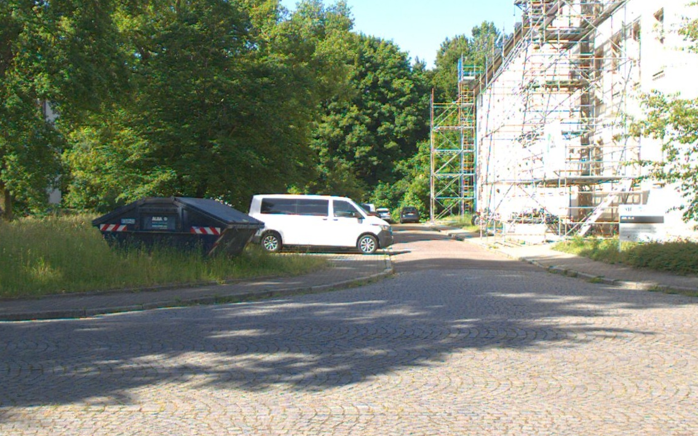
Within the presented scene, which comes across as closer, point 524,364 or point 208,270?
point 524,364

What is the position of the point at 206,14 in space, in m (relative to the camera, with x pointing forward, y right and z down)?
(51.17, -7.35, -10.04)

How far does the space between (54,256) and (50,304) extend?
3199 mm

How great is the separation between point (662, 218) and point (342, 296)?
13.9 m

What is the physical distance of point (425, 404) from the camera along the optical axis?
7722 mm

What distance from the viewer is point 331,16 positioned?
63.5 meters

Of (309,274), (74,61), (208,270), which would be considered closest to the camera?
(208,270)

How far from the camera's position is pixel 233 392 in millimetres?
8209

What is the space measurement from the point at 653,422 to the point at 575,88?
38.3m

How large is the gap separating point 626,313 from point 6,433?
32.8ft

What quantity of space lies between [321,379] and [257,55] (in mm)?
55747

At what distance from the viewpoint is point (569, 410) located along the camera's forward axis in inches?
295

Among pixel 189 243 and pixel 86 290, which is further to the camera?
pixel 189 243

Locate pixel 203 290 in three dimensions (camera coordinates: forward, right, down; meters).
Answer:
(18.84, -2.76, 1.31)

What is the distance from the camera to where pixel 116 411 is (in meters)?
7.42

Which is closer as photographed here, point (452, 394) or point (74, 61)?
point (452, 394)

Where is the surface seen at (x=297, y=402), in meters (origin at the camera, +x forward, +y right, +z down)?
(7.84, -0.40, 1.39)

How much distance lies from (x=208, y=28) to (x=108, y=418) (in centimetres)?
4530

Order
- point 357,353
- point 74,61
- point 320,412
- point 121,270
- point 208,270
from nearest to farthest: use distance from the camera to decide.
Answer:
point 320,412
point 357,353
point 121,270
point 208,270
point 74,61

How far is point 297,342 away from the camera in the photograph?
10.9 meters

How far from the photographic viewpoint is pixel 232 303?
17174 millimetres

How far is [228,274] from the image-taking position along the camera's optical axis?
20.8 meters

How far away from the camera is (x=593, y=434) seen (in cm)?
670
